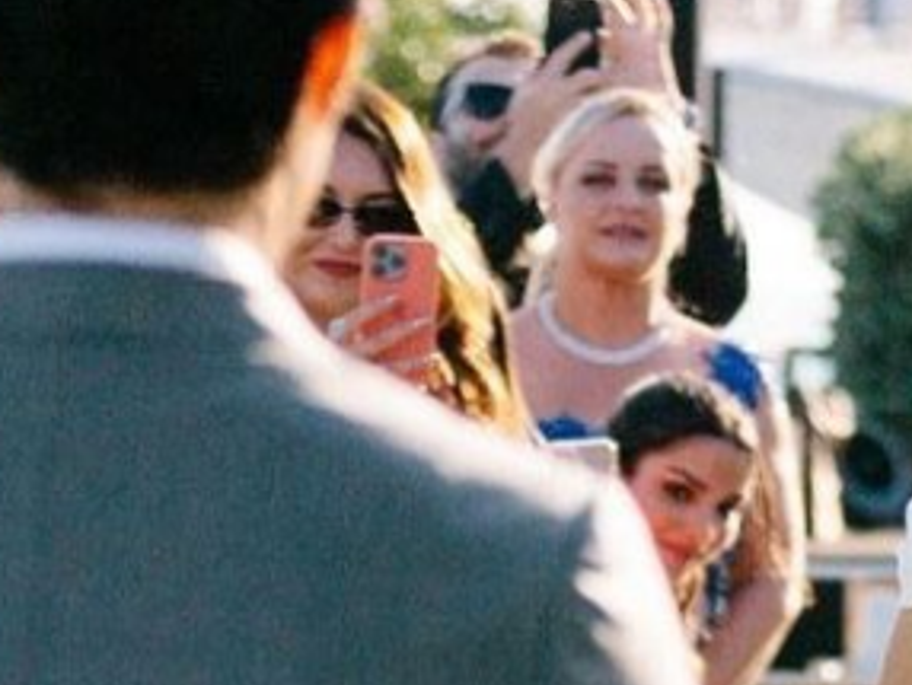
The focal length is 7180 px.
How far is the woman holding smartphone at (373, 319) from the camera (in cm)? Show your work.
Edges: (359, 86), (530, 438)
Real size across the view: about 42.1 cm
Size in the image = sqrt((530 - 359)^2 + (438 - 86)^2) = 391 px
Distance from the camera = focal length * real size / size in the image = 7180 * 42.1 / 391 = 773.1 cm
